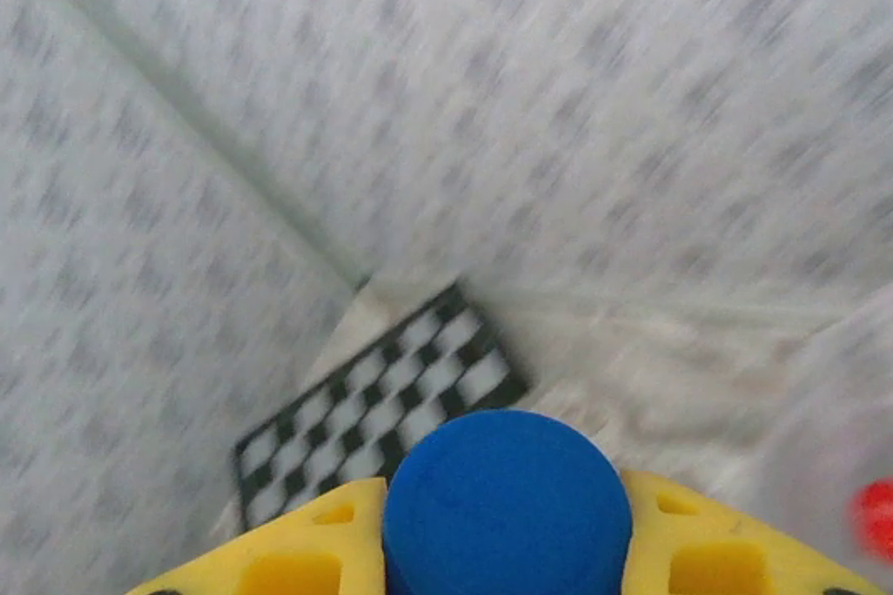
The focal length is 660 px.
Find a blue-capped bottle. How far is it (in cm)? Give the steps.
Pixel: (508, 517)
Edges: (384, 541), (629, 541)
Apparent span = 629 - 384 = 245 px
Actual span: about 2.7 cm
Distance = focal length * actual span / apparent span = 660 * 2.7 / 245 = 7.3 cm
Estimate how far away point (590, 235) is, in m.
0.692
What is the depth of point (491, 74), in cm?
56.7
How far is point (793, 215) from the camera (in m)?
0.554
